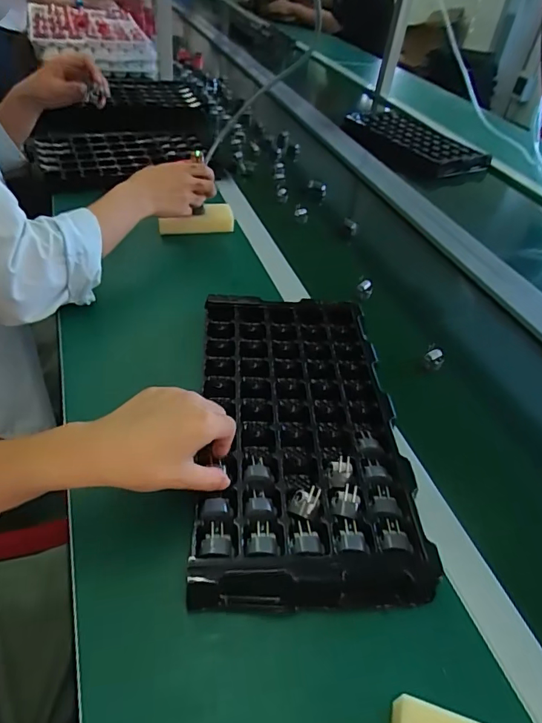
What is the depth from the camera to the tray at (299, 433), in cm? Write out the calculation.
Opposite edges: (309, 299), (311, 610)
True size across the view ~ 32.6 cm
Apparent size = sqrt((311 - 309)**2 + (610 - 299)**2) = 311 px
Focal length ~ 470 px
Depth = focal length * true size / apparent size = 470 * 32.6 / 311 = 49.3 cm
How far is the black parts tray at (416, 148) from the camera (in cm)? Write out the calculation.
Opposite edges: (347, 114), (469, 174)
True size across the view ~ 34.1 cm
Apparent size = sqrt((469 - 347)**2 + (174 - 114)**2) = 136 px
Depth = focal length * true size / apparent size = 470 * 34.1 / 136 = 117.8 cm
